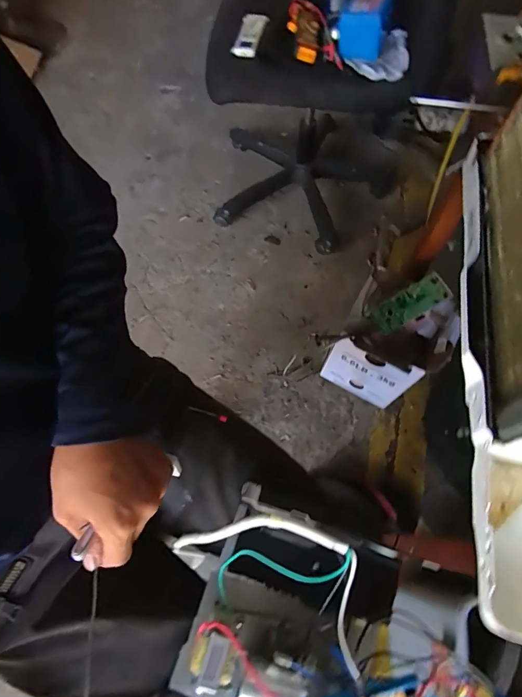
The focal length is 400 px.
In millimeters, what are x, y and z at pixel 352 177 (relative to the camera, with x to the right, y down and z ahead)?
(314, -587, 1341)

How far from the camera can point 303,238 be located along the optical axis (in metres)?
1.33

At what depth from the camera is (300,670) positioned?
0.37 meters

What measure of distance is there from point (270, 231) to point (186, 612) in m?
1.14

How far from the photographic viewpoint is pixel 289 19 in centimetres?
87.9

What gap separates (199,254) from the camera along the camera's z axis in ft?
4.22

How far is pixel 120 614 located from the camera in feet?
1.33

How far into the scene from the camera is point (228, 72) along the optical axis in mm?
877

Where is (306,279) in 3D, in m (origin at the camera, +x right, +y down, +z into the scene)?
(0.147, -0.221, 1.255)

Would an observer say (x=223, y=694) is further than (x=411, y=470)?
No

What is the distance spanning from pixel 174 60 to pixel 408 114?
1117mm

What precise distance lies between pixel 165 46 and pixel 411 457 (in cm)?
199.1

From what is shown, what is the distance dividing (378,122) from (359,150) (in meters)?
0.11

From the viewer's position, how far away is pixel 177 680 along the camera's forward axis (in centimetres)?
39.0

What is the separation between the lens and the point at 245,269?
1.27 meters

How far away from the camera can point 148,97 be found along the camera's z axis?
1577 millimetres

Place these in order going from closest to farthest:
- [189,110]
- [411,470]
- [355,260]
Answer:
[411,470]
[355,260]
[189,110]

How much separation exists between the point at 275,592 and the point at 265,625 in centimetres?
3.3

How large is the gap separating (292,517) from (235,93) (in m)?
0.90

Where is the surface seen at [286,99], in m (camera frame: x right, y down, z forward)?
(0.057, -0.551, 0.866)

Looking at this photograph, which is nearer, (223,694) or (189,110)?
(223,694)

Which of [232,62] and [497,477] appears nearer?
[497,477]

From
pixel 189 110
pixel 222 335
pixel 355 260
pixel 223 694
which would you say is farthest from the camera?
pixel 189 110
